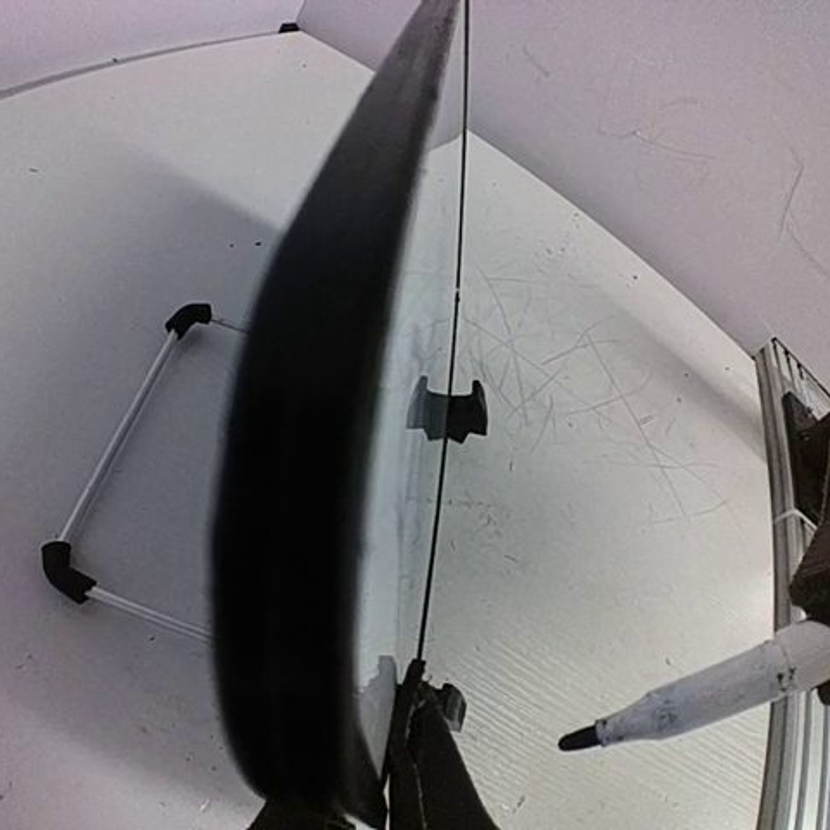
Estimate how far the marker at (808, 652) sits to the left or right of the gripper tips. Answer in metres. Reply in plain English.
Just about 0.059 metres to the right.
